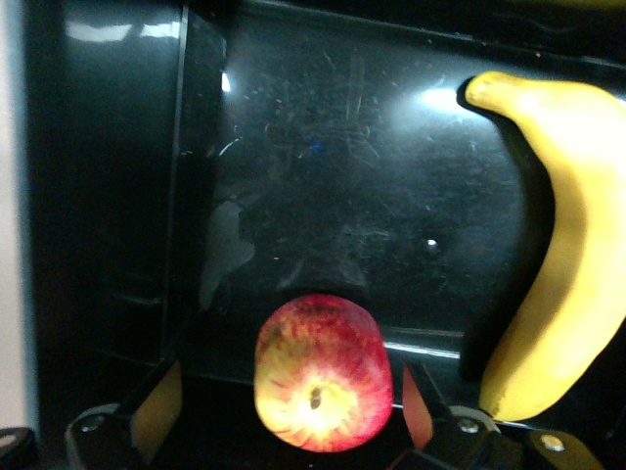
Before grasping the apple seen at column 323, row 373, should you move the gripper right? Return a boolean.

true

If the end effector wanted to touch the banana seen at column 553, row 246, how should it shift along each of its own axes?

right by 136 millimetres, up by 55 millimetres, forward by 41 millimetres

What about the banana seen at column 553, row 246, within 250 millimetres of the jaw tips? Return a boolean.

true

